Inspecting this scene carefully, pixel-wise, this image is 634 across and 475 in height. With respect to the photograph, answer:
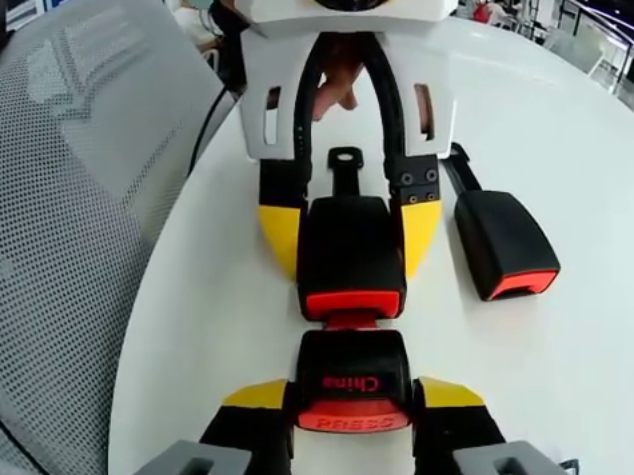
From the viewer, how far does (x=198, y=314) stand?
0.524ft

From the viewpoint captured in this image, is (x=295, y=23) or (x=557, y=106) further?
(x=557, y=106)

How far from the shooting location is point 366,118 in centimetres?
28.9

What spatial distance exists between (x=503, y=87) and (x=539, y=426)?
1.592ft

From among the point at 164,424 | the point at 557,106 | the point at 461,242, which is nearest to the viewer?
the point at 164,424

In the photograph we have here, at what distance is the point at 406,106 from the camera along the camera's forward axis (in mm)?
116

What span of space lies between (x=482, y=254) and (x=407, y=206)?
55 mm

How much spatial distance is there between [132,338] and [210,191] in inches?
5.33

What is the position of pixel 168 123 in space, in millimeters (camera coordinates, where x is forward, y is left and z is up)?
(251, 156, 122)

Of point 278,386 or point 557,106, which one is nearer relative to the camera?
point 278,386

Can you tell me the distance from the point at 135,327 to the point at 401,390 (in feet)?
0.547

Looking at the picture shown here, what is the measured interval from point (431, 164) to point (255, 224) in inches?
4.99

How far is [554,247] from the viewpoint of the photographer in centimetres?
16.9

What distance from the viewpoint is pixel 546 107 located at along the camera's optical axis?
0.317 m

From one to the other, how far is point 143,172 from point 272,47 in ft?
0.608

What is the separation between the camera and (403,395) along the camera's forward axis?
100 mm

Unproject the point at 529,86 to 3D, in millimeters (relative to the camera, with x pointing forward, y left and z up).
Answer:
(366, -386, 303)

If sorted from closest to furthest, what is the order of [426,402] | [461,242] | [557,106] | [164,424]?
[426,402] → [164,424] → [461,242] → [557,106]

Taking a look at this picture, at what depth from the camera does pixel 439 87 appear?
11.1 cm

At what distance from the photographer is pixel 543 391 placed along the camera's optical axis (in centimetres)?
10.6

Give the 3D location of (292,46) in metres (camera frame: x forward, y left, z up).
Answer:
(0.103, 0.012, 0.084)

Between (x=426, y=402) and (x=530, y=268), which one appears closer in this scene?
(x=426, y=402)

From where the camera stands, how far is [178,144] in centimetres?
26.4
